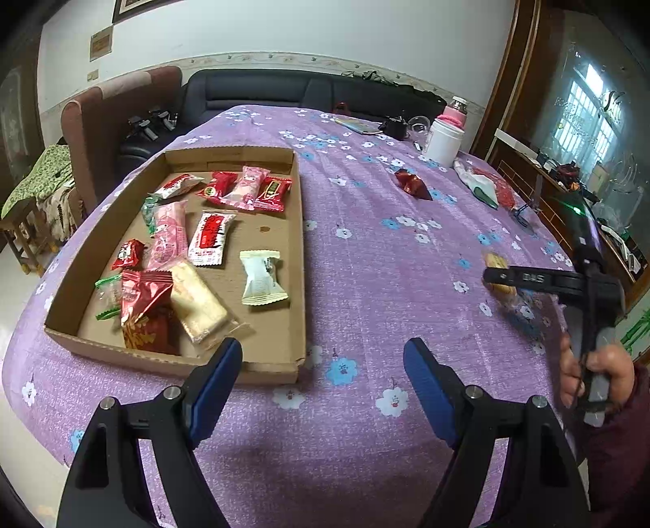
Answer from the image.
- pixel [460, 231]/pixel [328, 67] farther from lens: pixel [328, 67]
- pixel [426, 112]/pixel [517, 243] farther from lens: pixel [426, 112]
- pixel [278, 132]/pixel [474, 165] farther from lens: pixel [474, 165]
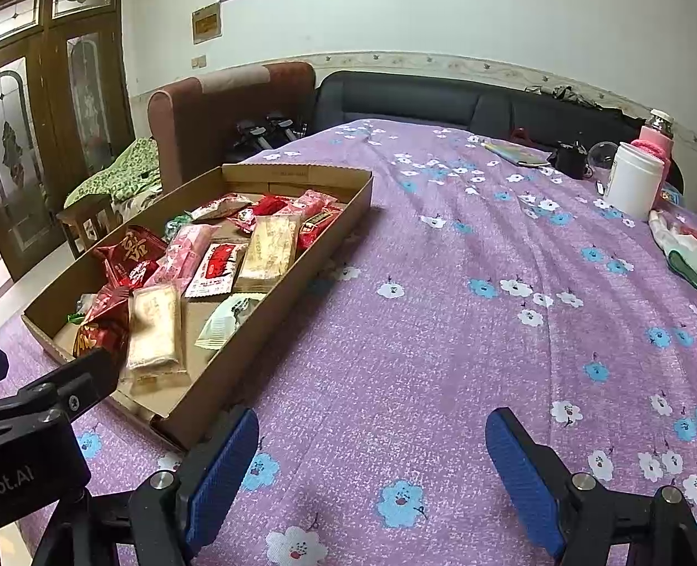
- pixel [369, 341]/pixel [485, 191] farther from lens: pixel [485, 191]
- pixel [428, 190]/pixel [163, 93] farther from lens: pixel [163, 93]
- pixel [183, 502]/pixel [583, 83] farther from lens: pixel [583, 83]
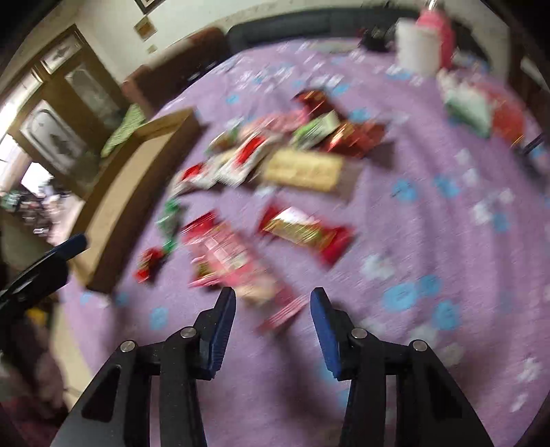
- pixel [237, 181]/pixel [200, 398] farther from lens: pixel [237, 181]
- pixel [326, 151]/pixel [262, 412] farther from lens: pixel [326, 151]
- pixel [402, 157]/pixel [305, 135] farther from lens: pixel [305, 135]
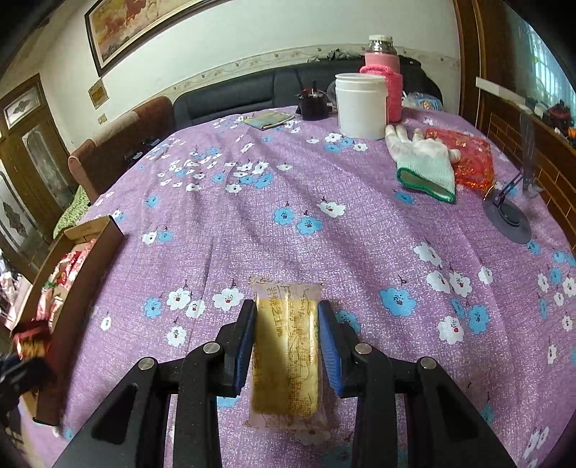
- pixel [396, 388]/pixel [152, 260] farther from lens: pixel [152, 260]
- pixel [295, 101]/pixel [437, 143] farther from lens: pixel [295, 101]
- pixel [204, 251]/pixel [116, 191] farther from lens: pixel [116, 191]
